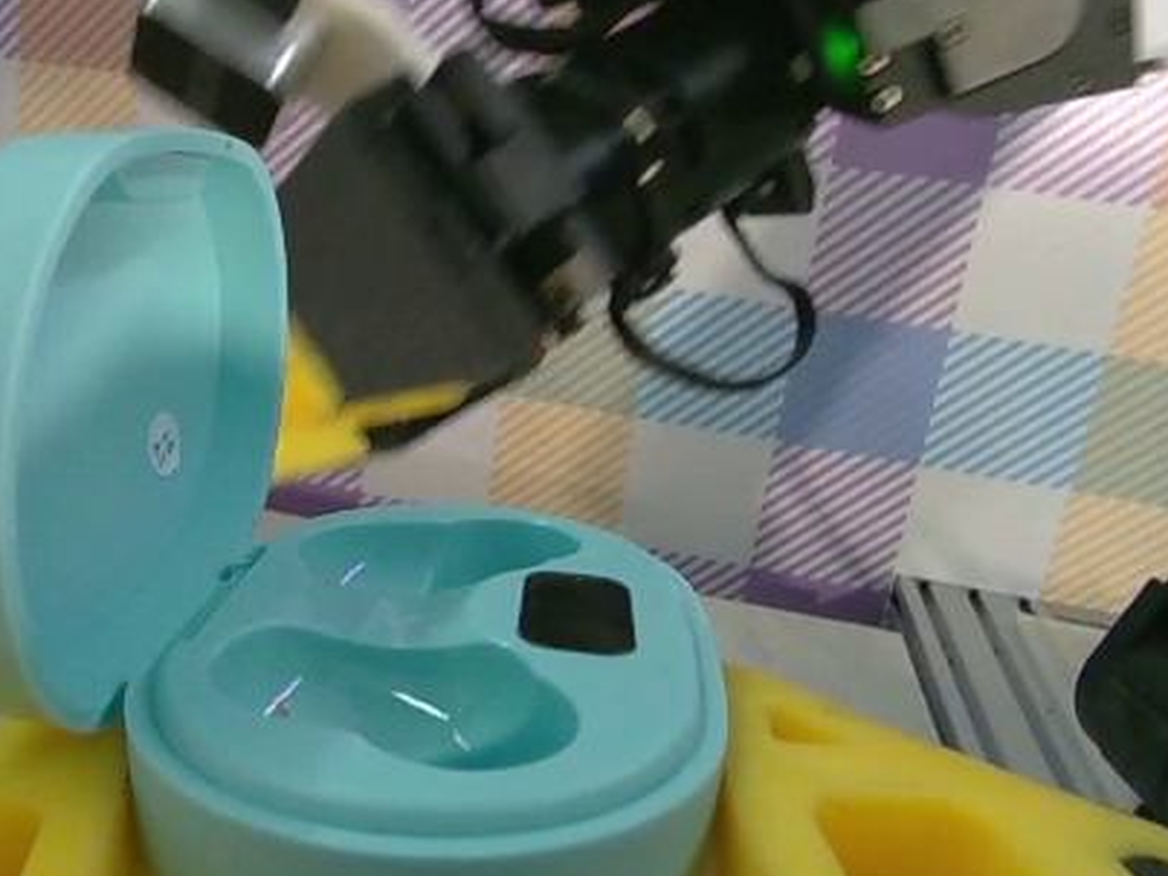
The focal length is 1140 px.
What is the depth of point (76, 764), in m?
0.071
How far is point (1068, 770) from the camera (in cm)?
54.2
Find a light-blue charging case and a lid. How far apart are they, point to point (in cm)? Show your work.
Light-blue charging case: pixel (410, 804), depth ≈ 5.8 cm
Lid: pixel (79, 410), depth ≈ 8.0 cm
Offset across the image ≈ 3.0 cm
Depth offset = 8.0 - 5.8 = 2.2 cm
Straight-line distance = √(offset across the image² + depth offset²) = √(3.0² + 2.2²) = 3.7 cm
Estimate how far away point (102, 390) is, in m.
0.083
